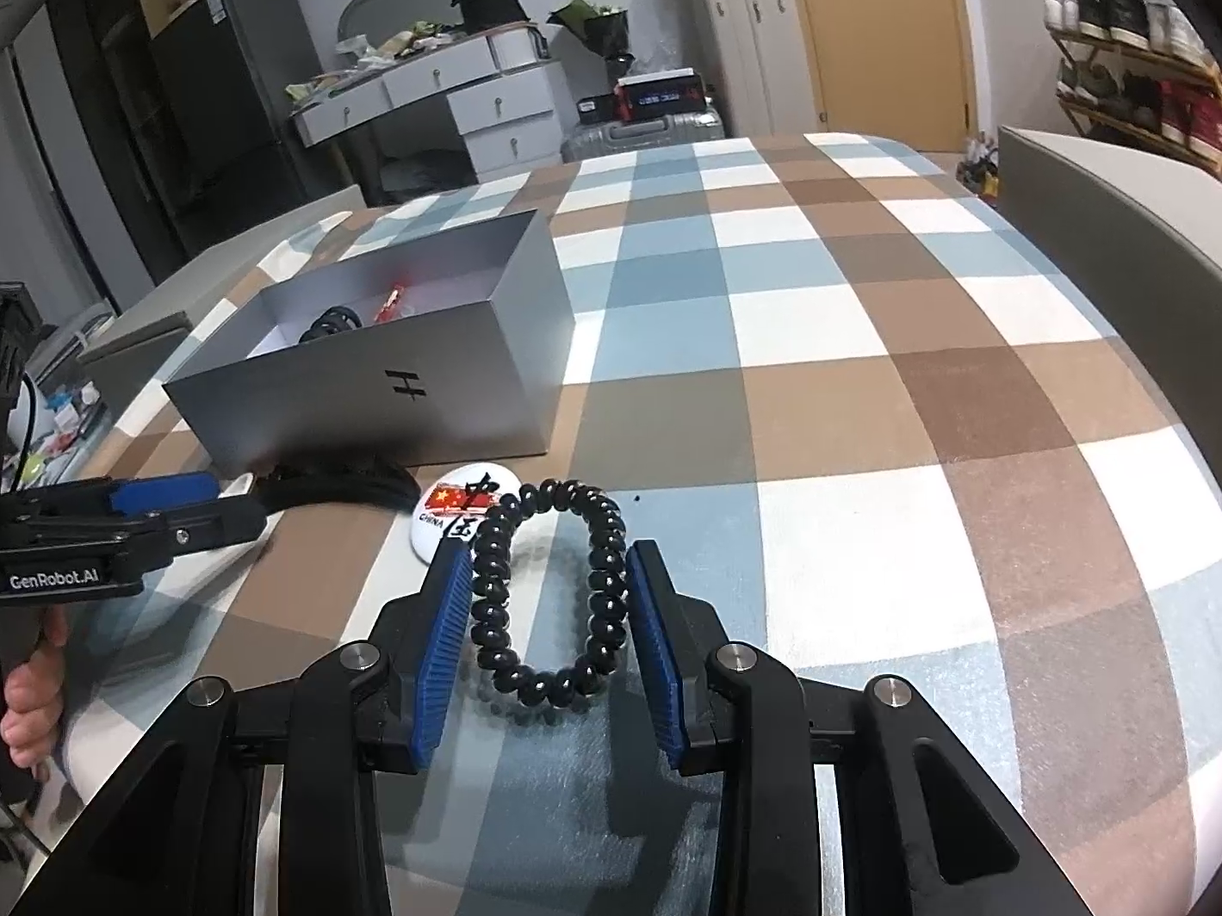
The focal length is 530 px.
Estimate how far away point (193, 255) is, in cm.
210.5
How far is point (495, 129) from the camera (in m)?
1.58
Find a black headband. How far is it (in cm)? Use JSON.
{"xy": [339, 479], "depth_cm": 20.3}
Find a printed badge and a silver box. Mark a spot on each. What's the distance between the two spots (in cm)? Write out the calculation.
Printed badge: at (464, 505), depth ≈ 17.6 cm
Silver box: at (400, 380), depth ≈ 18.3 cm
Gap across the image ≈ 4.9 cm
Depth gap = 18.3 − 17.6 = 0.7 cm
Distance = √(gap across the image² + depth gap²) = √(4.9² + 0.7²) = 4.9 cm
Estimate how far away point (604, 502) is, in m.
0.13
